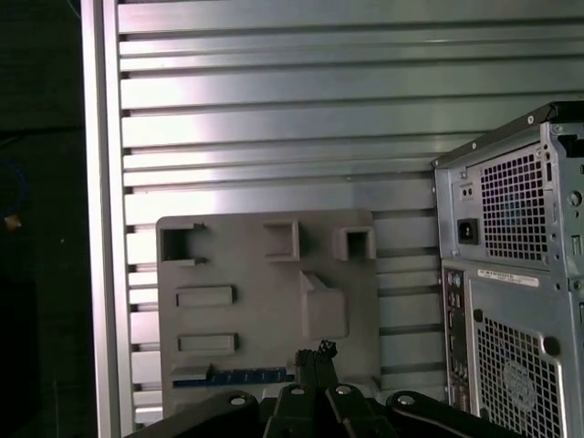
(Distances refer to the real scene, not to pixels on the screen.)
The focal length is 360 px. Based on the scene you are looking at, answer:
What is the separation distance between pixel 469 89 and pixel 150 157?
34.0 centimetres

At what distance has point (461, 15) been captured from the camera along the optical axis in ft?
1.244

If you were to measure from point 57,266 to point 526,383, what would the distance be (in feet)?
4.197

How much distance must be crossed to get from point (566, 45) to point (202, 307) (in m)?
0.471

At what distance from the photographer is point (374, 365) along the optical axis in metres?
0.360

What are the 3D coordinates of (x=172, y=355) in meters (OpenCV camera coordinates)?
(-0.116, 0.129, 0.353)

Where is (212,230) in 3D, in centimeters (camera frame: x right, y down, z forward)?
(-7.8, 0.6, 35.9)

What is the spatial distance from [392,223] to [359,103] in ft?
0.422

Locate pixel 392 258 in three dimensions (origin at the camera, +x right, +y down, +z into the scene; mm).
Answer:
(105, 36, 371)

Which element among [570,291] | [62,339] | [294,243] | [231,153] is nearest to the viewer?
[570,291]

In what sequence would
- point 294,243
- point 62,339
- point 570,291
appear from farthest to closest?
point 62,339, point 294,243, point 570,291

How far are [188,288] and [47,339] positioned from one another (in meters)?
1.082

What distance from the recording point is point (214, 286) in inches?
13.75

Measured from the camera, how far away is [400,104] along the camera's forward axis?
0.376m

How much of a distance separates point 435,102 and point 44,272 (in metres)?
1.245

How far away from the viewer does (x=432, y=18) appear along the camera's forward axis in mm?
378

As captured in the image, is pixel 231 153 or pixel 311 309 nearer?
pixel 311 309

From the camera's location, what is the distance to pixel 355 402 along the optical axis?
100 mm

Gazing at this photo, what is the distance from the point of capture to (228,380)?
33.5 centimetres

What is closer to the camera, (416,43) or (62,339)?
(416,43)

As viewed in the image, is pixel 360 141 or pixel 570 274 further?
pixel 360 141

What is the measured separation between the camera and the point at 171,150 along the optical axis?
0.369 m

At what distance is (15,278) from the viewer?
114.2 cm
